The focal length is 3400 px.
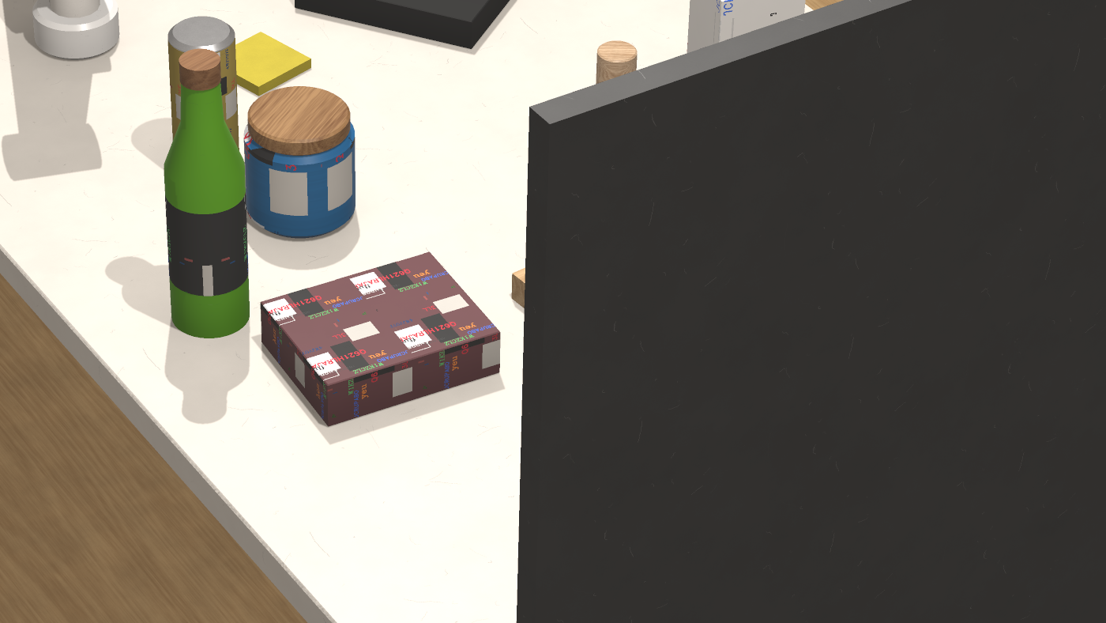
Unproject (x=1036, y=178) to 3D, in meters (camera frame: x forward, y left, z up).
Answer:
(2.082, -0.296, 0.081)

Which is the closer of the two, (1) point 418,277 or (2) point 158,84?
(1) point 418,277

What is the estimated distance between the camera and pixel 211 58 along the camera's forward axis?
247.2 cm

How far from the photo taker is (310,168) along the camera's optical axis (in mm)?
2647

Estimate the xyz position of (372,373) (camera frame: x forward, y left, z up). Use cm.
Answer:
(249.4, 13.2, -4.5)

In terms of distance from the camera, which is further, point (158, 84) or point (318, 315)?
point (158, 84)

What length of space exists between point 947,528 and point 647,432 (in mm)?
308

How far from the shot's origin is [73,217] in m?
2.707

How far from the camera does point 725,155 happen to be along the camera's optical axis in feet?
6.272

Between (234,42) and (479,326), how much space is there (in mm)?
332

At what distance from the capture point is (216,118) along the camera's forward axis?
2489 millimetres

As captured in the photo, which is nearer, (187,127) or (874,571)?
(874,571)

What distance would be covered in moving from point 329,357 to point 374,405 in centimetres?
4.9

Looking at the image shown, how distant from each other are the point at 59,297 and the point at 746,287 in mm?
808

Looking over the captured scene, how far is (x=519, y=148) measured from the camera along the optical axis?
2803mm

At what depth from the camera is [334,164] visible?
265.7 cm

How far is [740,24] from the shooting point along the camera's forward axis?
8.608ft
